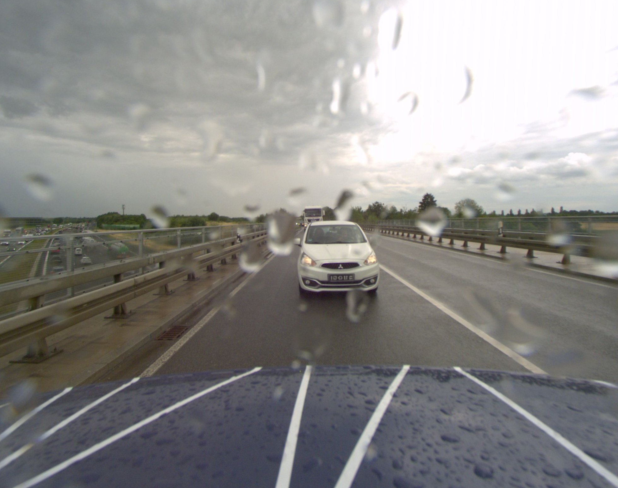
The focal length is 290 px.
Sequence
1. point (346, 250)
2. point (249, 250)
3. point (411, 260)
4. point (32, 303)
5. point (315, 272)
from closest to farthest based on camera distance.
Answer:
point (32, 303)
point (315, 272)
point (346, 250)
point (411, 260)
point (249, 250)

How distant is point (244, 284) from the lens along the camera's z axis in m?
7.63

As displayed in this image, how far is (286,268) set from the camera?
1005 cm

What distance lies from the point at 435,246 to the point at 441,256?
335cm

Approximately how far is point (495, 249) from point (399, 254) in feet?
14.6

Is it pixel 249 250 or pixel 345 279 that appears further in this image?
pixel 249 250

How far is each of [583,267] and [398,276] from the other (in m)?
5.46

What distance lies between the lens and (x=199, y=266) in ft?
22.5

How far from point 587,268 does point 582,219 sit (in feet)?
13.7

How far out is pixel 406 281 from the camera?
7500mm

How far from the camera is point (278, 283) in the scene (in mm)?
7799

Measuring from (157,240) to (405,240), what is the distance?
16.2 metres

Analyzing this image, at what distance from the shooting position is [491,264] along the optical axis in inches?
373

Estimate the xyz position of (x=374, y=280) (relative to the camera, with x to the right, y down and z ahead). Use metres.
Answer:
(1.32, 0.72, 5.91)

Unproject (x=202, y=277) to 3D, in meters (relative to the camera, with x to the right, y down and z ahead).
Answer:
(-2.98, 0.91, 8.19)

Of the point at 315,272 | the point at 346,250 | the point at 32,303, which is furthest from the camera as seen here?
the point at 346,250

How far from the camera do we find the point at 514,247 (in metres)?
10.1

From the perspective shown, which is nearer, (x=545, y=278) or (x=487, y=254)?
(x=545, y=278)

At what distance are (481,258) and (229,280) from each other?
9.13 m

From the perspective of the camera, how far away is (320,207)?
125ft

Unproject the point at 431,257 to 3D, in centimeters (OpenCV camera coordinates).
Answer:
(484, 53, 1145)

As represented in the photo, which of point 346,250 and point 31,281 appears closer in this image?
point 346,250

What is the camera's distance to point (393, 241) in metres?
20.0
